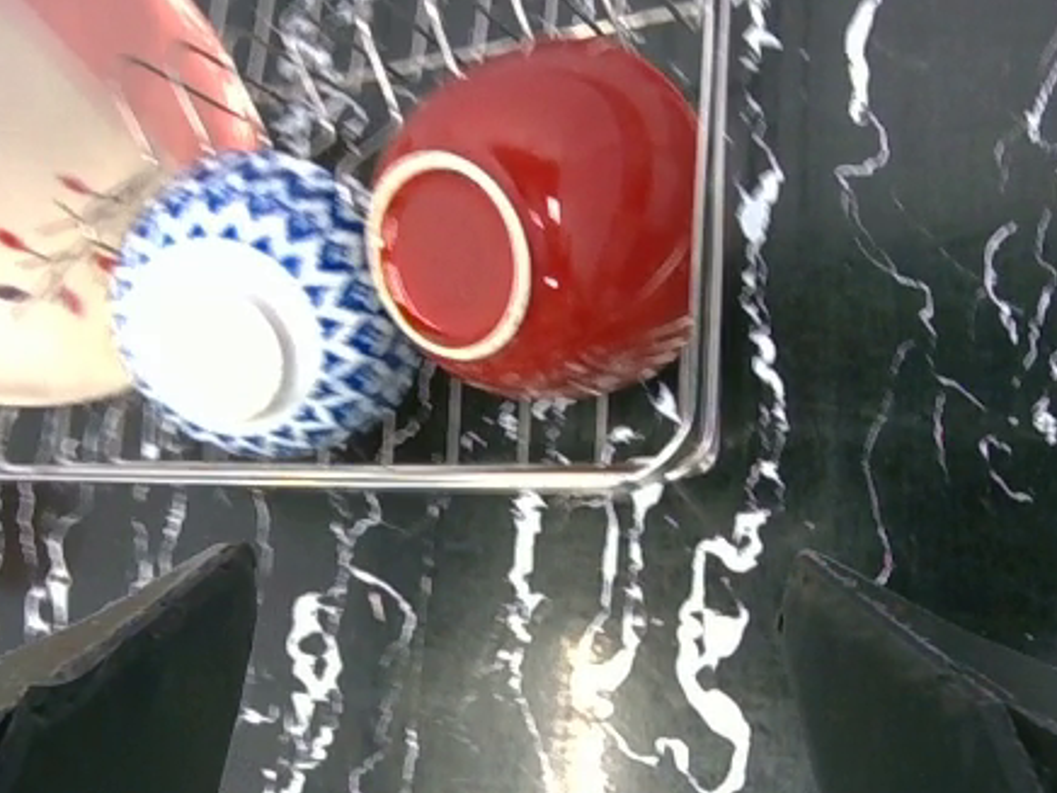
1. Grasp planning: width of the red bowl at pixel <534, 204>? (in millimetres)
About 94 mm
2. camera to the blue-white patterned bowl at pixel <248, 318> distance pls
(in millimetres)
About 308 mm
3. Report the depth value at the red bowl at pixel <534, 204>. (in millimetres)
About 254 mm
4. Find the depth of the rack. (in millimetres)
About 459 mm
